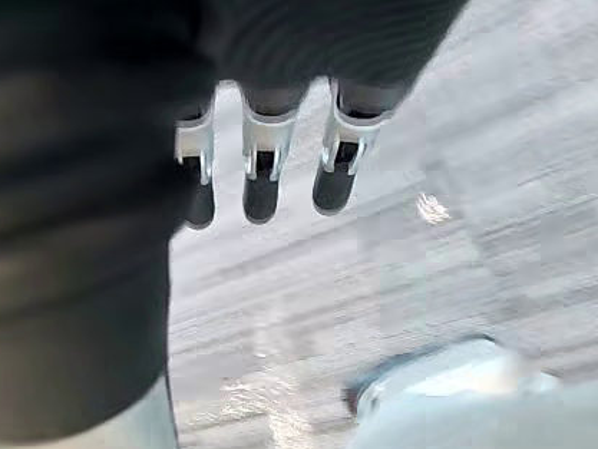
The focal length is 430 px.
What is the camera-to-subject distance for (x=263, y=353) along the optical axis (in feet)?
2.02

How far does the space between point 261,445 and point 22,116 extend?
2.108ft

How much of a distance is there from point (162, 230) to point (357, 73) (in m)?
0.05

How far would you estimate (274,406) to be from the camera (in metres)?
0.60

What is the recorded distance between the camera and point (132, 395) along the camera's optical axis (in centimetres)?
6.0

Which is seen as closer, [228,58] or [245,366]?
[228,58]

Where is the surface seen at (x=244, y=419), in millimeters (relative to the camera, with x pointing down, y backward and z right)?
(283, -608, -78)

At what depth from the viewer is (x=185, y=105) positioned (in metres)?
0.06

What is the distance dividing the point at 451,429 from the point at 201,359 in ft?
1.60

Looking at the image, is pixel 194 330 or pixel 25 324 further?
pixel 194 330

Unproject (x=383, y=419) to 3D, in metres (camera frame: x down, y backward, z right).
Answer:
(0.141, -0.318, 0.060)

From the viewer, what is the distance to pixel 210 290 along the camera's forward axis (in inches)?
25.80

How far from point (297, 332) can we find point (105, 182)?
0.58 m

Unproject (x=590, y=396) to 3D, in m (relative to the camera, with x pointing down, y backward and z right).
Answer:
(0.076, -0.205, 0.125)

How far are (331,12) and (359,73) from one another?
2.0cm

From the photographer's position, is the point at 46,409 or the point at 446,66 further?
the point at 446,66

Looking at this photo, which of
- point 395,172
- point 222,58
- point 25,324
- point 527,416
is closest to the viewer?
point 25,324

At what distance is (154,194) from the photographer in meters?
0.05

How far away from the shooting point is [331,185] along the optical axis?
177mm

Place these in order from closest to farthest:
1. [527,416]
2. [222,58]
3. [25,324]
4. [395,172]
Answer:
[25,324] → [222,58] → [527,416] → [395,172]

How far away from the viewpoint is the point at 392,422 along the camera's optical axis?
0.929ft

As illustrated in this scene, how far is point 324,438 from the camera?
57.0 cm

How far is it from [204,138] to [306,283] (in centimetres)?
48.3
